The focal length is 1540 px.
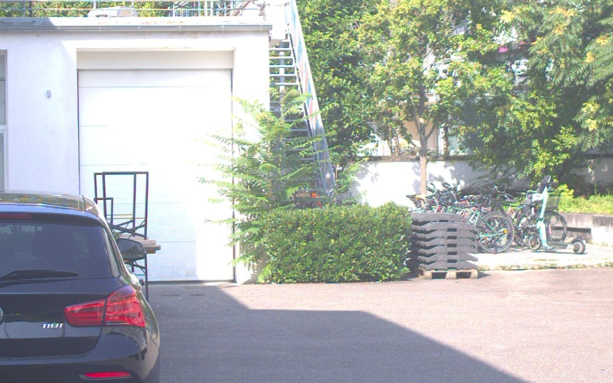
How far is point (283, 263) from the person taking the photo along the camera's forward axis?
22.2 meters

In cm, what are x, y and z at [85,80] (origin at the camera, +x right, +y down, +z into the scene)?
(-337, -168, 2335)

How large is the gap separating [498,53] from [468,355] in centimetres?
1815

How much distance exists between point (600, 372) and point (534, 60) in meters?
22.1

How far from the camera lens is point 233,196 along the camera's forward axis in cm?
2435

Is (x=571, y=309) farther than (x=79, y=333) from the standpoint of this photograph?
Yes

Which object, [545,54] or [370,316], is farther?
[545,54]

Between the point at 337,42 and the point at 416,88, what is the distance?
538cm

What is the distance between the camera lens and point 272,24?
77.2 ft

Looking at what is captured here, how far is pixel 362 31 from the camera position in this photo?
35660 millimetres

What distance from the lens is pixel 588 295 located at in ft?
65.7

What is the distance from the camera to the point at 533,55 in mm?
34238

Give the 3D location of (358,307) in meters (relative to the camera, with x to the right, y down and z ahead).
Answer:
(0.61, 1.34, 17.95)

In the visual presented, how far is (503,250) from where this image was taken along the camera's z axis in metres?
26.8

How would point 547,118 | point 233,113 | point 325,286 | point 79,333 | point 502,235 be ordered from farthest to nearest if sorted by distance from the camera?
point 547,118 → point 502,235 → point 233,113 → point 325,286 → point 79,333

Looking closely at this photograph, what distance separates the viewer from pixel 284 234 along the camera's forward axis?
2201cm

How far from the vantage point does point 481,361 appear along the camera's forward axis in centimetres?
1264

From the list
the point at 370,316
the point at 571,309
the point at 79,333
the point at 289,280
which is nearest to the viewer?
the point at 79,333

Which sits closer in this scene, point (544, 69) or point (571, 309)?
point (571, 309)

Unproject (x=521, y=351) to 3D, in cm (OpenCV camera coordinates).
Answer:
(184, 136, 1320)

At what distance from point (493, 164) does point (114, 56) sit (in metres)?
13.9

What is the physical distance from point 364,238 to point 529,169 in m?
14.9

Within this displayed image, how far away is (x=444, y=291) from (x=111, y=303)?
43.2 ft
